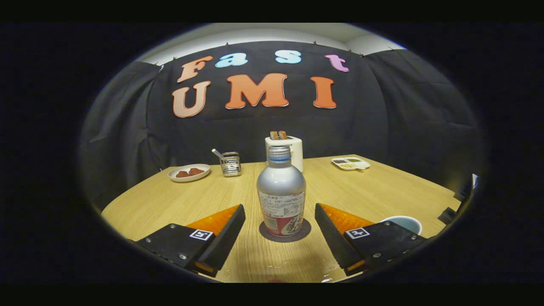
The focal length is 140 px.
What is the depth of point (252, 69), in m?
0.655
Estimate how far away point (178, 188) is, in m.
0.390
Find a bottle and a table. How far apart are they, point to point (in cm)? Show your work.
Bottle: at (281, 187), depth ≈ 16.3 cm
Table: at (178, 199), depth ≈ 31.7 cm
Offset across the image ≈ 30.3 cm
Depth offset = 31.7 − 16.3 = 15.4 cm
Straight-line distance = √(offset across the image² + depth offset²) = √(30.3² + 15.4²) = 34.0 cm
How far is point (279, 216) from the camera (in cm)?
17.6
